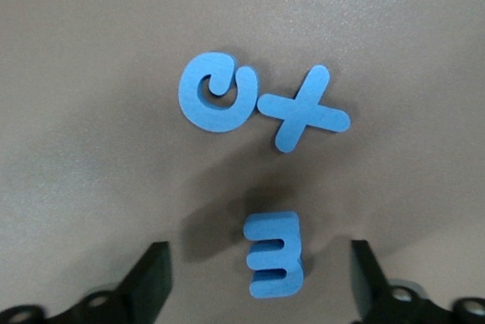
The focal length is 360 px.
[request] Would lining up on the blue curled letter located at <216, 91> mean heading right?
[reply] no
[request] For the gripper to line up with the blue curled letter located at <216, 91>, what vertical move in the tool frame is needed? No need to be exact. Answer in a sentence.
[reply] Aligning the fingers with the blue curled letter located at <216, 91>, as seen in the wrist camera, takes a vertical move of 7 cm up.
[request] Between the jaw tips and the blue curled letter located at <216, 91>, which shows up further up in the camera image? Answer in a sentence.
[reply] In the camera image, the blue curled letter located at <216, 91> appears further up.
